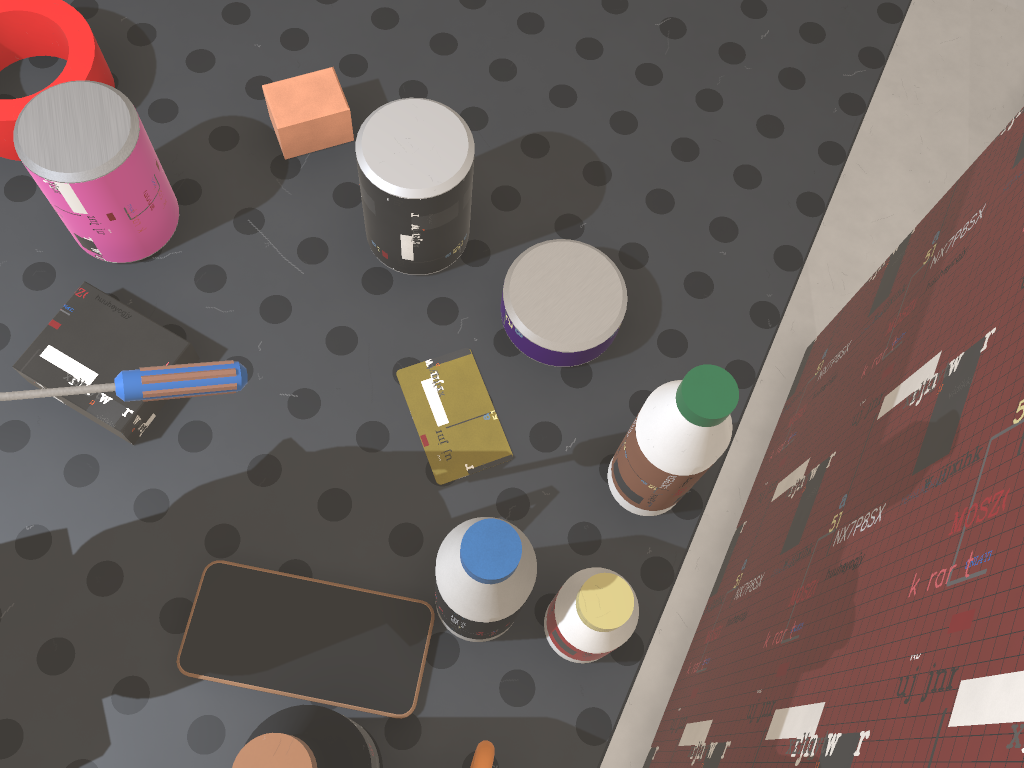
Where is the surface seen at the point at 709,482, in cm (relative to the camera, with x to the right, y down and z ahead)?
(13.2, 6.6, 66.3)

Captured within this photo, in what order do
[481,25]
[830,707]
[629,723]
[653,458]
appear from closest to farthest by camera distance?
[653,458] → [830,707] → [481,25] → [629,723]

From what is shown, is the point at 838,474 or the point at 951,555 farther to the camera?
the point at 838,474

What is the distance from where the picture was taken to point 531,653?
614mm

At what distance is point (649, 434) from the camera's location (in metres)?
0.545

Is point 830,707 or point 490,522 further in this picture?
point 830,707

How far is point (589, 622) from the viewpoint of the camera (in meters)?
0.526

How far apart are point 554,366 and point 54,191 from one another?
0.336 metres

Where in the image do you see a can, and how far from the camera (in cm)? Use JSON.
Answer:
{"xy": [563, 302], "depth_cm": 66.4}

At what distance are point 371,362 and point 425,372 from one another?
0.123 ft

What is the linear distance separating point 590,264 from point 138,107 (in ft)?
1.177

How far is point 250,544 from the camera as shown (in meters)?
0.626

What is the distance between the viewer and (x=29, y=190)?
70.4 cm

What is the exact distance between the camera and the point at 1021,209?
0.780 m

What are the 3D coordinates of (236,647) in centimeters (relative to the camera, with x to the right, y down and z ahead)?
(-16.6, 15.9, 59.5)

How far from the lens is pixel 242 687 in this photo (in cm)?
59.3

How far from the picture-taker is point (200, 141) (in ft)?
2.389

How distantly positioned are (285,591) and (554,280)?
0.267 m
